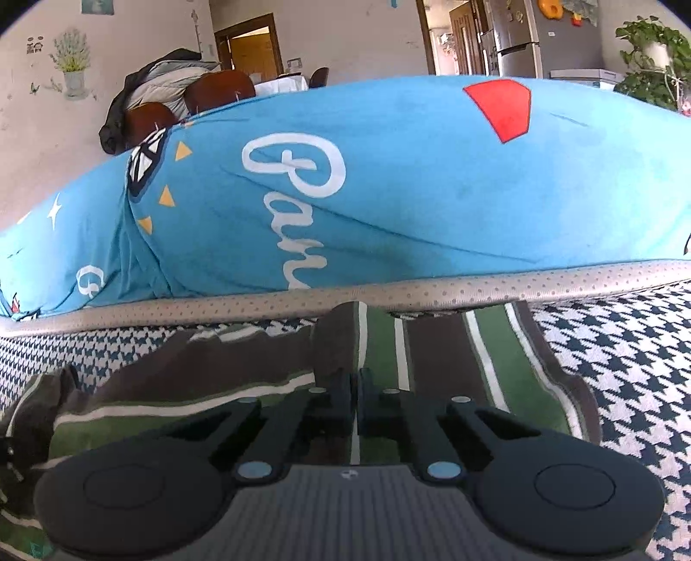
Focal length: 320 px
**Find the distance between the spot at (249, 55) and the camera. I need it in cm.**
303.2 centimeters.

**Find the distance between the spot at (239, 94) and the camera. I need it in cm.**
118.8 centimeters.

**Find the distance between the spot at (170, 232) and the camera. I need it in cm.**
26.4 centimeters.

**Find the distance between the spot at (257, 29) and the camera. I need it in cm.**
281.8 centimeters.

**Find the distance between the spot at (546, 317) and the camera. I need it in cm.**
19.7 centimeters.

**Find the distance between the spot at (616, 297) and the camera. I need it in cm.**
19.6 centimeters.

